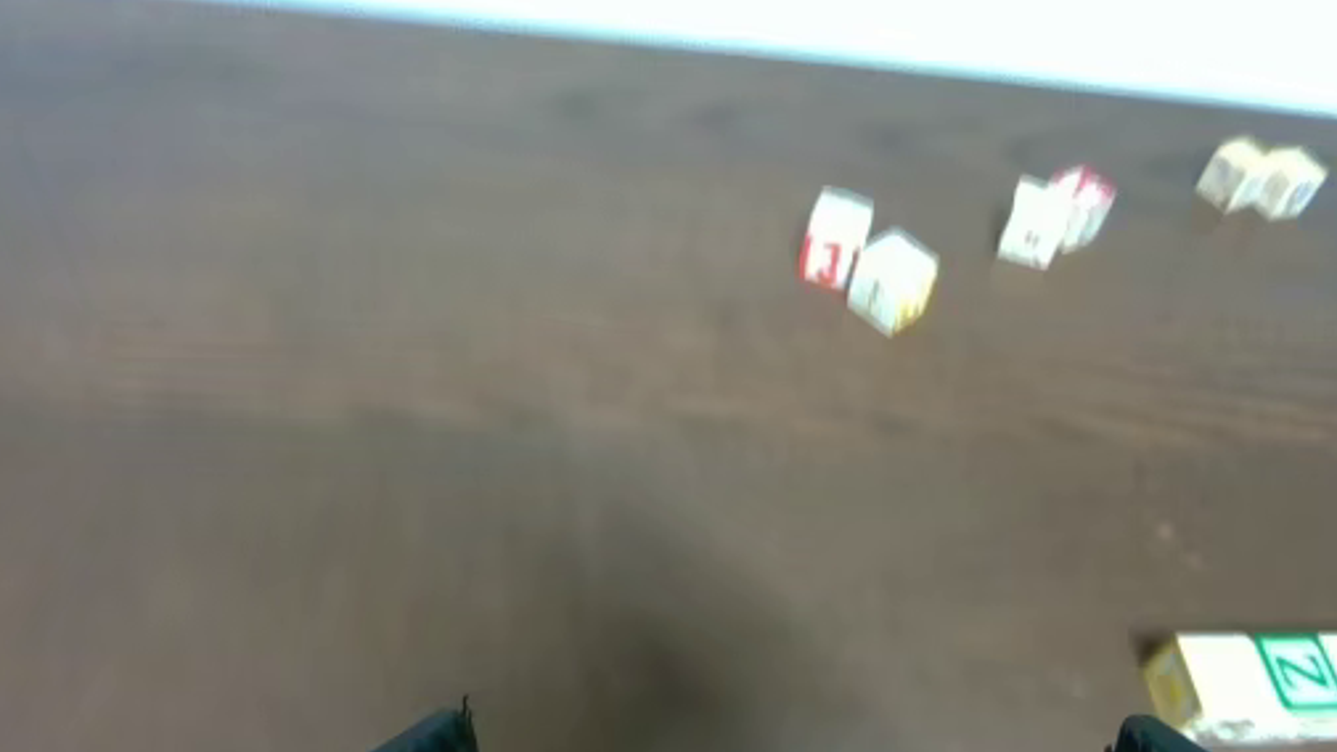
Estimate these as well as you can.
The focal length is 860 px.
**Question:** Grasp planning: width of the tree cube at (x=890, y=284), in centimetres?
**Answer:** 4.3 centimetres

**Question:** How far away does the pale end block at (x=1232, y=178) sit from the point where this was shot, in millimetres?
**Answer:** 553 millimetres

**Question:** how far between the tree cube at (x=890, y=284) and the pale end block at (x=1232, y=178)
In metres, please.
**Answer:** 0.288 metres

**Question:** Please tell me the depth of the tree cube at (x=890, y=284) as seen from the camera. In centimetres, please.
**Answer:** 41.9 centimetres

